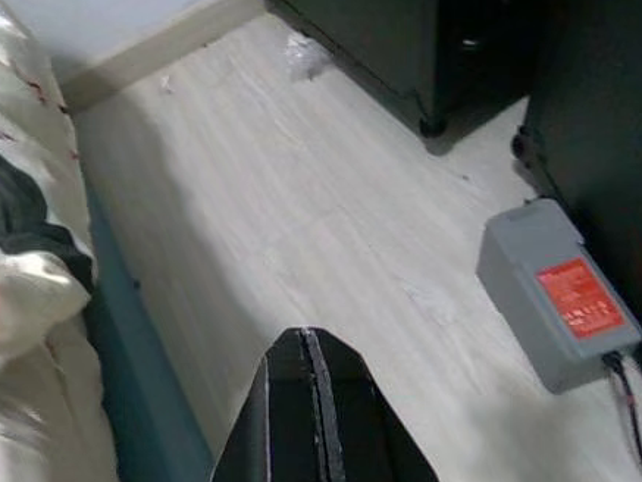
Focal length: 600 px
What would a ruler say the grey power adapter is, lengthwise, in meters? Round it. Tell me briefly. Estimated 0.20 m.
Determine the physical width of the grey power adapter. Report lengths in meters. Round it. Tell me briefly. Roughly 0.12 m.
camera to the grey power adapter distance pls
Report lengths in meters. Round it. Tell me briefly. Somewhere near 0.60 m.
